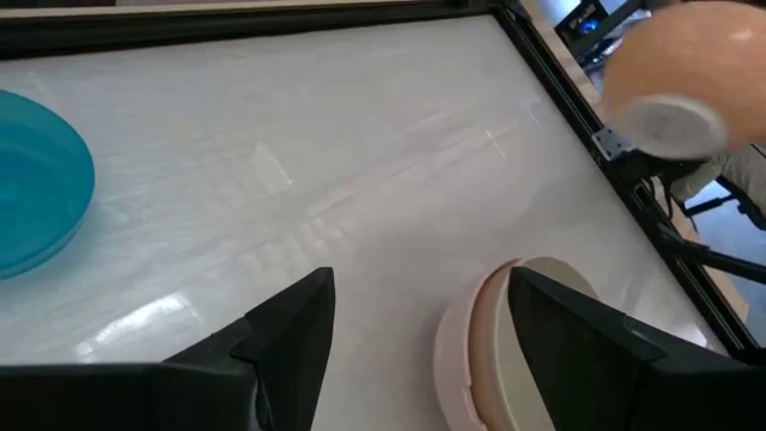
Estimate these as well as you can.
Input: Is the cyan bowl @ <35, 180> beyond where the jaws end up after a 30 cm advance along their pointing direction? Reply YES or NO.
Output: NO
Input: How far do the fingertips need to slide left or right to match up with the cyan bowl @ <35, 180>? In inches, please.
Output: 9.5 in to the left to line up with the cyan bowl @ <35, 180>.
